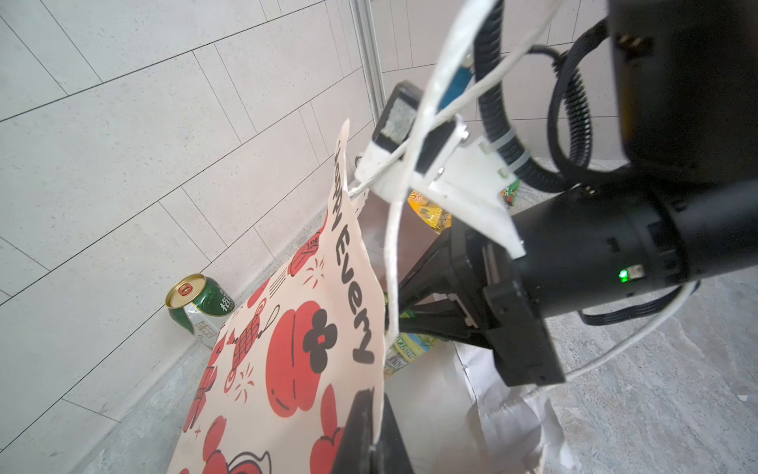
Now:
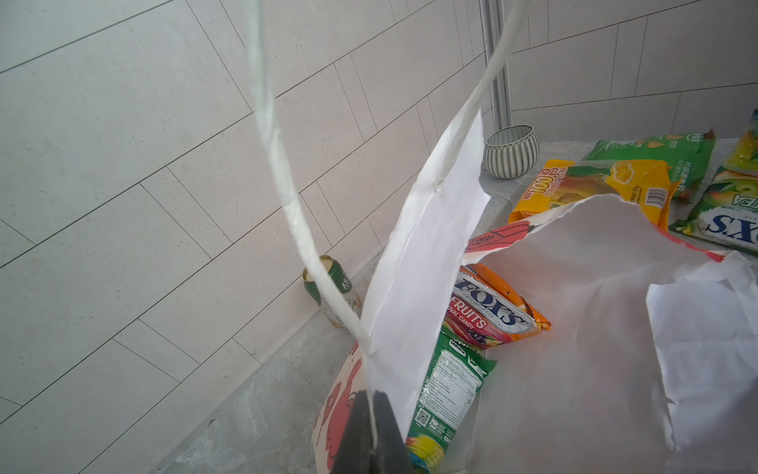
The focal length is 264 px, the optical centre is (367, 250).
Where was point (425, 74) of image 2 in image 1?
[306, 79]
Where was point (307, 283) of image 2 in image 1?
[173, 311]
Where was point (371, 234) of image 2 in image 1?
[259, 245]
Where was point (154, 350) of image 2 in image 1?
out of view
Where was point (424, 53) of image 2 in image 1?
[303, 57]
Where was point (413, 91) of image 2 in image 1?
[294, 95]
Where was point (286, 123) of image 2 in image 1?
[128, 115]
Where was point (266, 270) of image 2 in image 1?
[113, 301]
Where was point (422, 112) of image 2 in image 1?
[306, 117]
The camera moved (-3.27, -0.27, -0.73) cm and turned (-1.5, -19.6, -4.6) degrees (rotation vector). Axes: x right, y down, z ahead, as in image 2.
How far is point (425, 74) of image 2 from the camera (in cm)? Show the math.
In image 1: (306, 79)
Lens distortion: small, but non-square pixels can throw off triangulation
Depth ≈ 55.6 cm
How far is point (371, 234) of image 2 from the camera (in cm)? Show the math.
In image 1: (259, 245)
Lens distortion: small
Without the rotation = (259, 245) rotated by (1.5, 19.6, 4.6) degrees = (356, 234)
Parallax in x = 356 - 371 = -15 px
Pixels from centre = 356 - 367 = -11 px
Depth = (focal length * move right - pixels from centre * move ahead) / parallax = (264 * (-3.27) - (-11) * (-0.73)) / (-15) = (-863.28 - 8.03) / (-15) = -871.31 / (-15) = 58.1 cm
